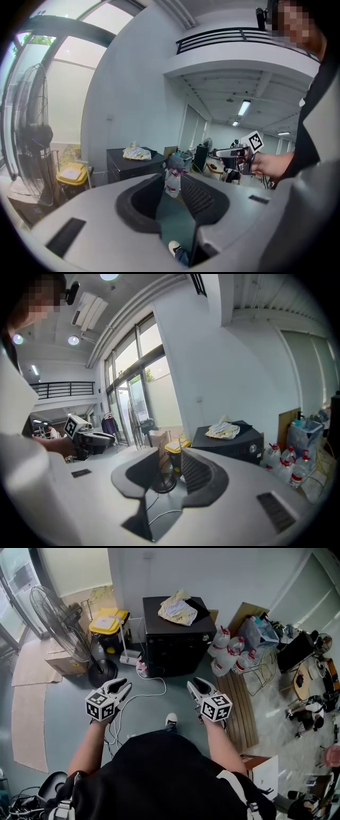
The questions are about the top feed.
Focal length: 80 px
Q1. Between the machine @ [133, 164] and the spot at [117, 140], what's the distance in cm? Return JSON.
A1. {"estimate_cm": 70.7}

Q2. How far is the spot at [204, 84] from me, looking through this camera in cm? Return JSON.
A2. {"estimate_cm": 198.3}

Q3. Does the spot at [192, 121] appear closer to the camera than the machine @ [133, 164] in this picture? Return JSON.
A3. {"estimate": false}

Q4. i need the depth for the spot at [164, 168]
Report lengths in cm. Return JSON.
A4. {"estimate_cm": 93.0}

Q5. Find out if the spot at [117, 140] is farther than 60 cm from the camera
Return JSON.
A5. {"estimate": true}

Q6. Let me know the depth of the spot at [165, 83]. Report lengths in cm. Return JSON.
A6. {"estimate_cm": 164.8}

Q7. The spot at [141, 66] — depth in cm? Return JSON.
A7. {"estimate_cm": 111.0}

